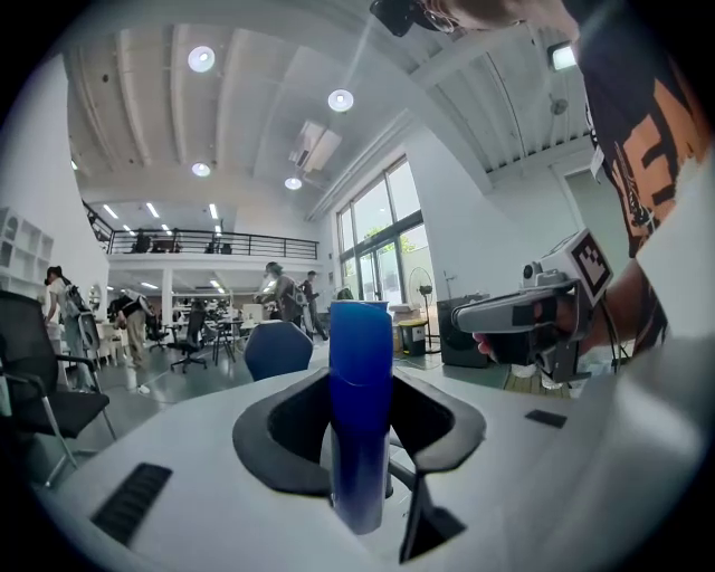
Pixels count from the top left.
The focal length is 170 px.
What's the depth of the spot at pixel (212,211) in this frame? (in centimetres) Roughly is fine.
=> about 527 centimetres
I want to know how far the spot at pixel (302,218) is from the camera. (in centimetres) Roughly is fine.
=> about 650 centimetres
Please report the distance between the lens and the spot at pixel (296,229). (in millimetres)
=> about 6352 millimetres
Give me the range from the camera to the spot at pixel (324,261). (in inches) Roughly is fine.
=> about 250 inches
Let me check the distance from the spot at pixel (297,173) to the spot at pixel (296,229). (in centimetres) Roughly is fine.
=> about 213 centimetres
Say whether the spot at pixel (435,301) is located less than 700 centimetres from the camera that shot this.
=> yes
